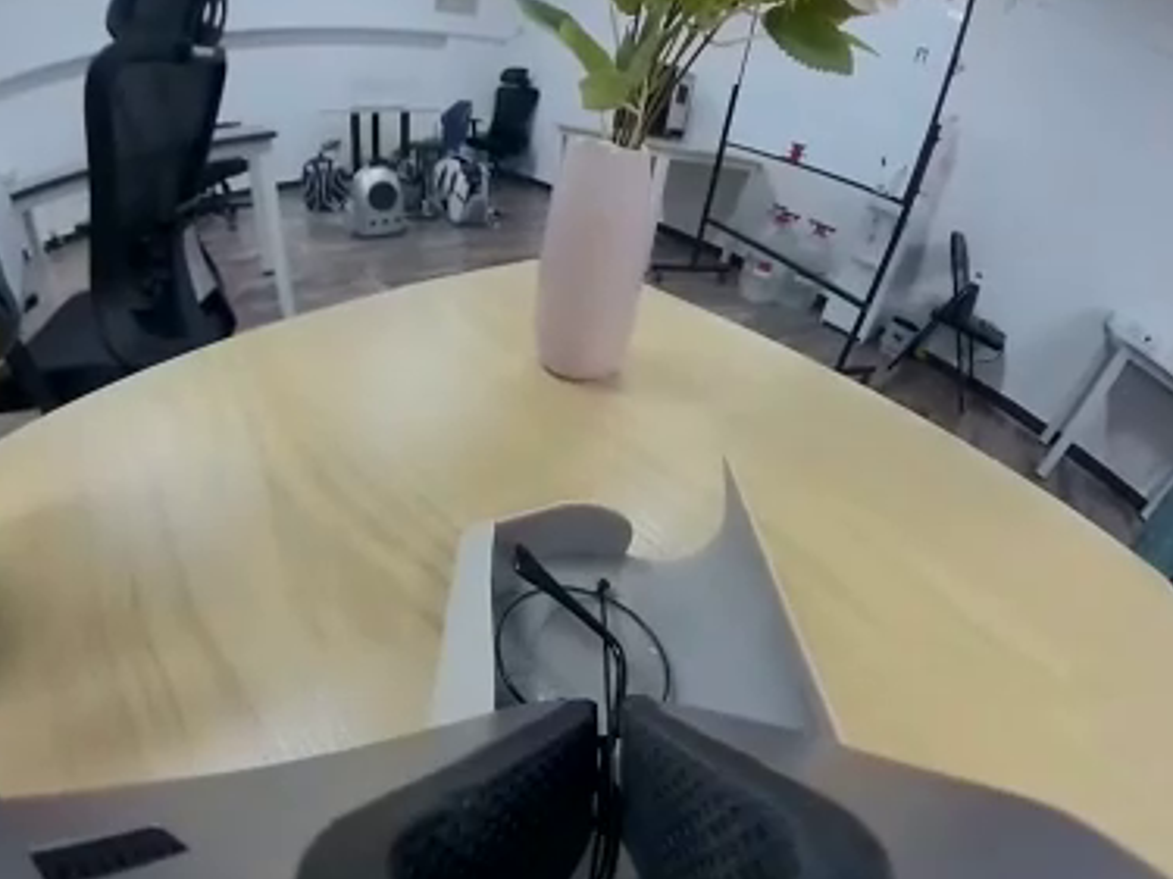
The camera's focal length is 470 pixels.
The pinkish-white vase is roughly 55 millimetres across.
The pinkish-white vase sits 212 millimetres from the camera.
